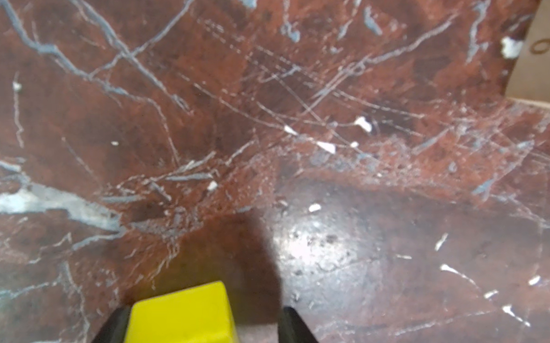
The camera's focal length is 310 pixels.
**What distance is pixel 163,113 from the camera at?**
Approximately 7.6 centimetres.

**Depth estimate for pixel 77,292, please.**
Pixel 77,292 sits about 8.6 centimetres away.

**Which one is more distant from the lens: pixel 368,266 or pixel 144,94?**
pixel 368,266

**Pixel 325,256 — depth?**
About 10.3 centimetres from the camera.

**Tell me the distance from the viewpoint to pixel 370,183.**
Estimated at 9.8 centimetres.

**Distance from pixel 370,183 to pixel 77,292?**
Around 9.2 centimetres, point to point.

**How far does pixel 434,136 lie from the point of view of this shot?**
Close to 9.8 centimetres.

